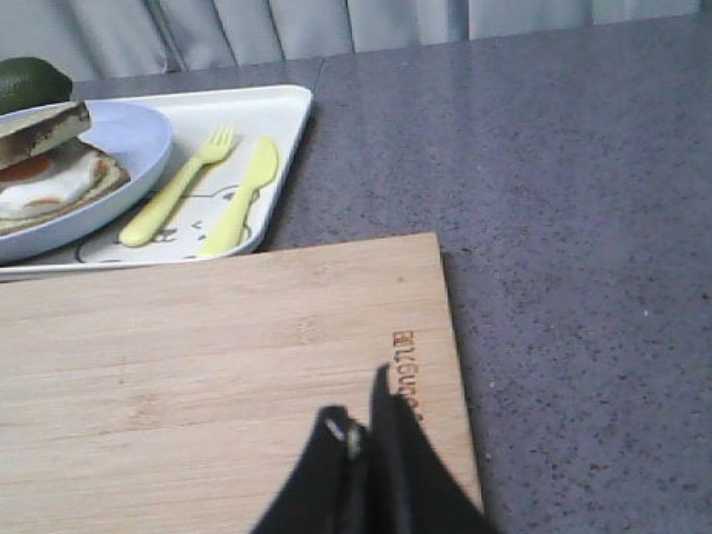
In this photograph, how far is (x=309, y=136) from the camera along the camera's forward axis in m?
0.594

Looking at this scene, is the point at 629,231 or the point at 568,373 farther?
the point at 629,231

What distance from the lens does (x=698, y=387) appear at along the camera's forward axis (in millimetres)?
329

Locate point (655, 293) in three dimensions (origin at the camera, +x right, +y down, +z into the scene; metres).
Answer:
(0.151, 0.013, 0.384)

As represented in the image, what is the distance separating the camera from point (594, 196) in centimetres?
46.7

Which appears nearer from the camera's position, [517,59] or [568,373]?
[568,373]

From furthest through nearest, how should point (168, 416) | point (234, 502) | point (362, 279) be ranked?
1. point (362, 279)
2. point (168, 416)
3. point (234, 502)

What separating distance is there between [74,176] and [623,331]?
353 mm

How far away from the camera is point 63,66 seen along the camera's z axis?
2.548 ft

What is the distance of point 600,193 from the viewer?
1.540 ft

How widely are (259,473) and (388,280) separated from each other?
13.1 centimetres

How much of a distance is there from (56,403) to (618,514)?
24.6 centimetres

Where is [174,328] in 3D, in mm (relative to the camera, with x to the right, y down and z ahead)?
(-92, 31, 385)

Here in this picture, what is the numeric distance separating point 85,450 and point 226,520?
0.260 ft

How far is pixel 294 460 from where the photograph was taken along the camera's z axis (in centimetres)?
30.4

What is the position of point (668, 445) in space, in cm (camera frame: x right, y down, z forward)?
(12.5, 7.1, 30.7)

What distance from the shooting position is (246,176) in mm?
536

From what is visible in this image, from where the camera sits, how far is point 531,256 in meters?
0.424

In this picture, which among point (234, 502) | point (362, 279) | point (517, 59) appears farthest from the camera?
point (517, 59)

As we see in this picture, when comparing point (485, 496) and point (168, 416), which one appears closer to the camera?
point (485, 496)

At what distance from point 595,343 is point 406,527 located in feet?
0.984

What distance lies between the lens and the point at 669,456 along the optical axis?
0.992 ft

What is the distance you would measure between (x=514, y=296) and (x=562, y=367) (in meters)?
0.057
